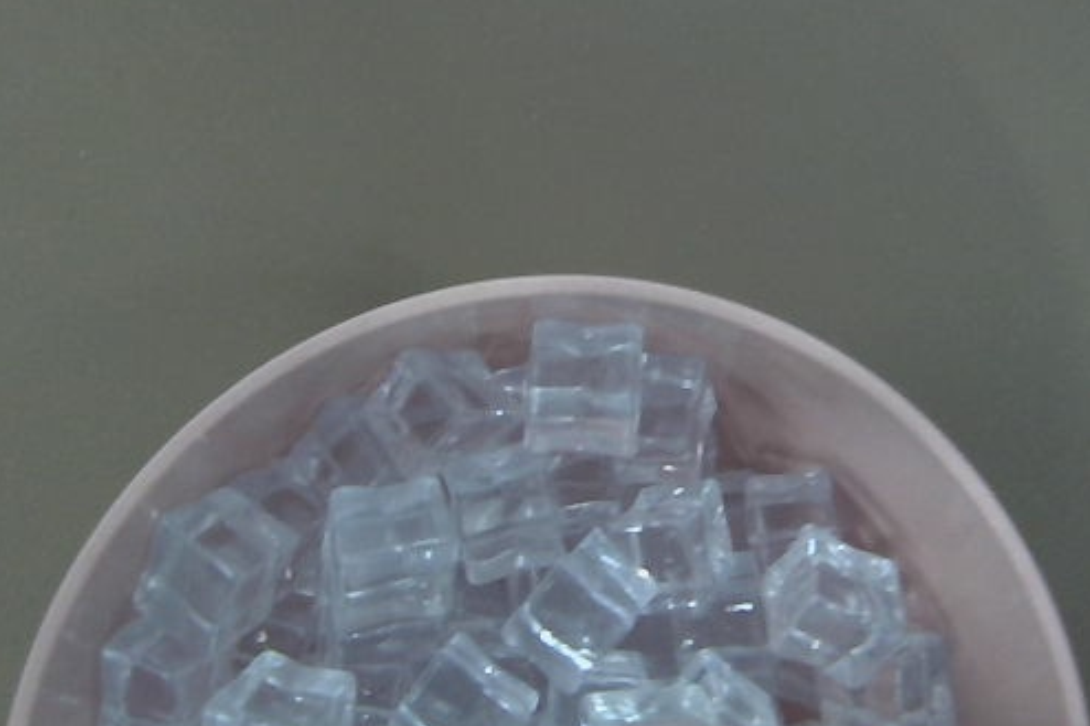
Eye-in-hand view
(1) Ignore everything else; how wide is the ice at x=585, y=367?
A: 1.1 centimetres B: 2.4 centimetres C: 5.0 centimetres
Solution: B
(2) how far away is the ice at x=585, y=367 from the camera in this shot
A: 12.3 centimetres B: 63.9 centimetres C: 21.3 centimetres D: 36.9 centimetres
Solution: C
